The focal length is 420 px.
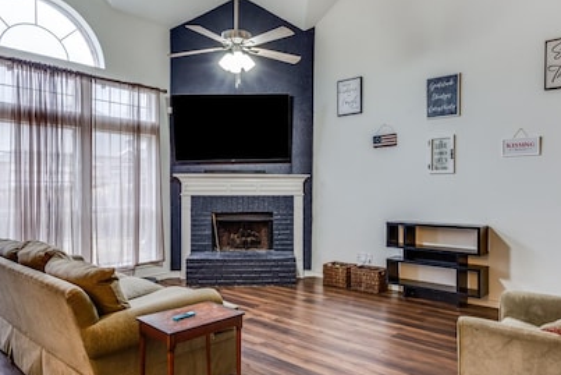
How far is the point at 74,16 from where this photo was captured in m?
5.25

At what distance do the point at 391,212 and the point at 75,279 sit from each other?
3.85 meters

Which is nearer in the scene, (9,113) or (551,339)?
(551,339)

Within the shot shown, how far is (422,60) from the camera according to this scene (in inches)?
194

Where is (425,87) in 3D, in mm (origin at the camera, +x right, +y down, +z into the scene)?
(1721, -1189, 4913)

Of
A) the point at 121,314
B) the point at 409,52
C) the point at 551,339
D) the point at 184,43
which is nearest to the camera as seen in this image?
the point at 551,339

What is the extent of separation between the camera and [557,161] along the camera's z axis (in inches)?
160

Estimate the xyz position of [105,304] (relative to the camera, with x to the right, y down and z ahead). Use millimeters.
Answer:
(-983, 657, 2352)

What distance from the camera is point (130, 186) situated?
18.4ft

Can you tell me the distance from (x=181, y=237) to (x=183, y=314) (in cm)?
374

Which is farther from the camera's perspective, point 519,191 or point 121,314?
point 519,191

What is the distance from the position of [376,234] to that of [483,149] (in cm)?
167

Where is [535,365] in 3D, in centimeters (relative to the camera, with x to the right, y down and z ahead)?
(124, 87, 199)

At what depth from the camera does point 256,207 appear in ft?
19.5

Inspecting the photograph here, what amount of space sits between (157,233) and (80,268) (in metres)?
3.57

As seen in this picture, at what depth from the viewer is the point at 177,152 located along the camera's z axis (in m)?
5.91

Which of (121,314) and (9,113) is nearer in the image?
(121,314)

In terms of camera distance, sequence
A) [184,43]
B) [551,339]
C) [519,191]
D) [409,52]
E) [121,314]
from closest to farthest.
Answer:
[551,339], [121,314], [519,191], [409,52], [184,43]

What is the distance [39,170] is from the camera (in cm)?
470

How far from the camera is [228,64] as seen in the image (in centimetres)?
366

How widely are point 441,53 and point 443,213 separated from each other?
73.1 inches

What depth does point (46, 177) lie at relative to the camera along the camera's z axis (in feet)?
15.6

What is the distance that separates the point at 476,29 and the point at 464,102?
79 cm
